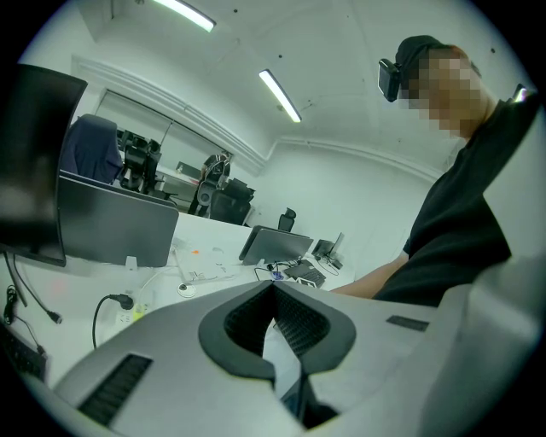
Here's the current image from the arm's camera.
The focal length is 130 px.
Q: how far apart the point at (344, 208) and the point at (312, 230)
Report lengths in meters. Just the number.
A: 0.81
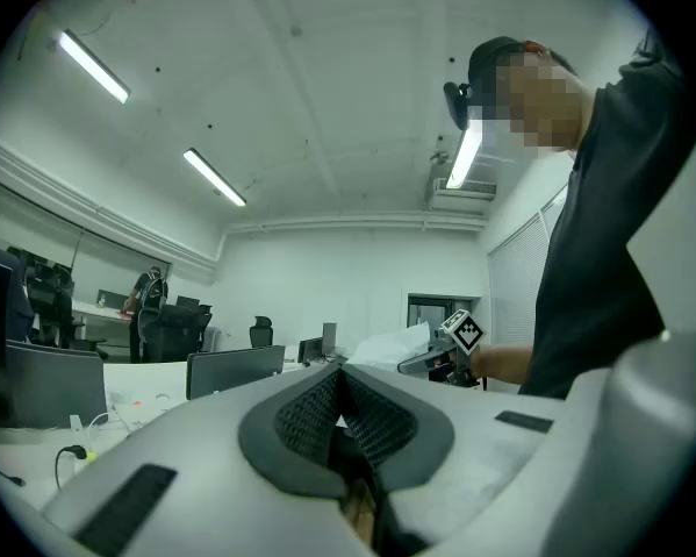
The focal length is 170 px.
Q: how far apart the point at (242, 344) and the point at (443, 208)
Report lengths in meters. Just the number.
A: 4.33
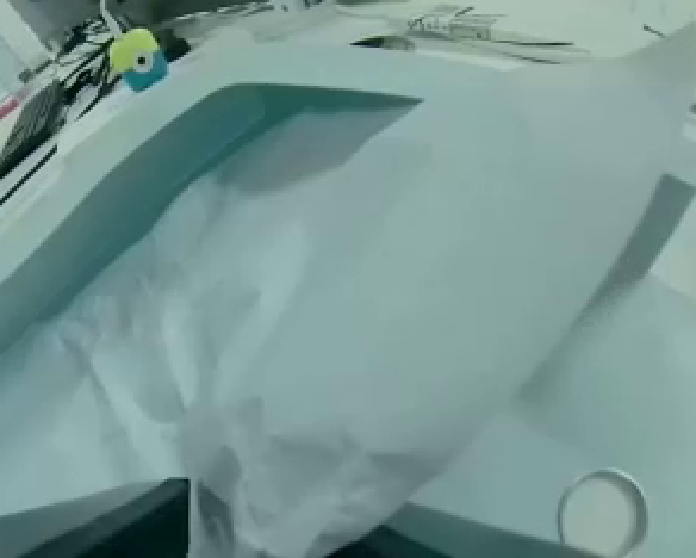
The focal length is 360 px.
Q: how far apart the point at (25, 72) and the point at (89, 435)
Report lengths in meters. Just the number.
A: 1.16
